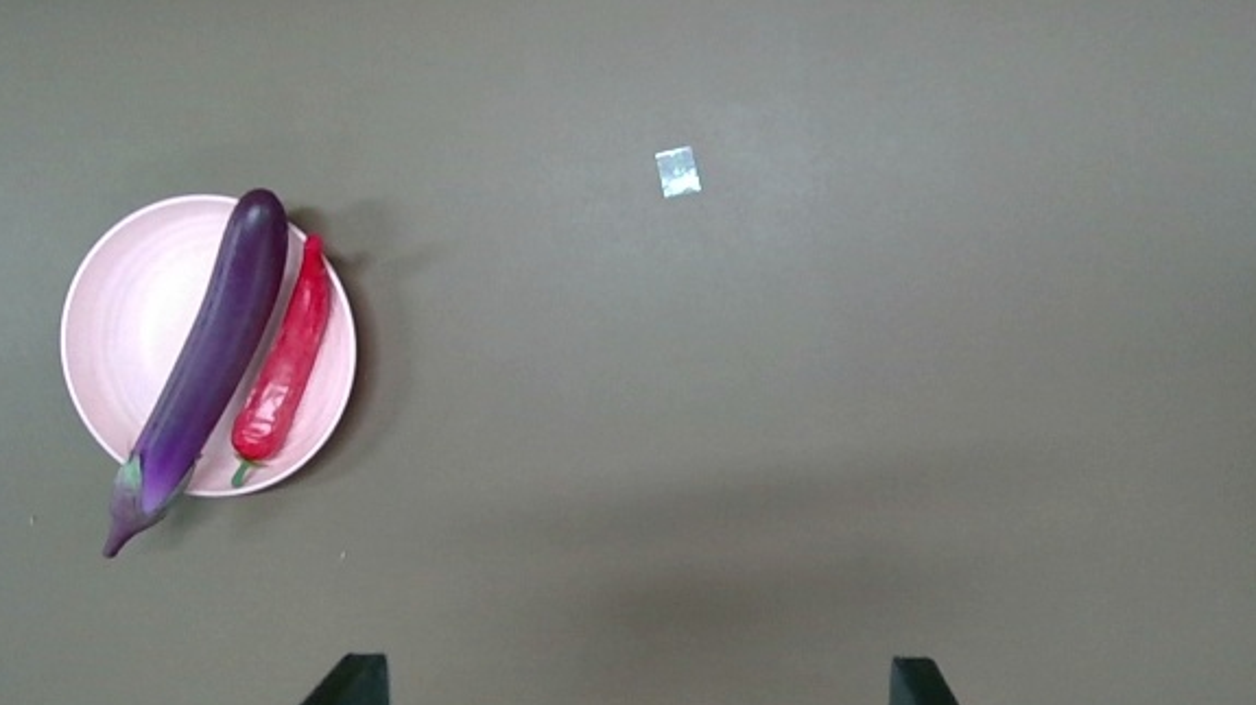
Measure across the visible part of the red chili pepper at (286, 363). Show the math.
Real span ≈ 15.7 cm
Endpoints: (239, 484), (325, 265)
Span in pixels = sqrt((325 - 239)^2 + (484 - 265)^2) = 235 px
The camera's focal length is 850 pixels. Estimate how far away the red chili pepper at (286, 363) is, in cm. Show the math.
Distance = focal length * real span / span in pixels = 850 * 15.7 / 235 = 56.8 cm
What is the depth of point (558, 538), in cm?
57.4
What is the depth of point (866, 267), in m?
0.555
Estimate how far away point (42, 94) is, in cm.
56.8
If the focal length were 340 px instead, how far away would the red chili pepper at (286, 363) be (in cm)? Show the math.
Distance = focal length * real span / span in pixels = 340 * 15.7 / 235 = 22.7 cm
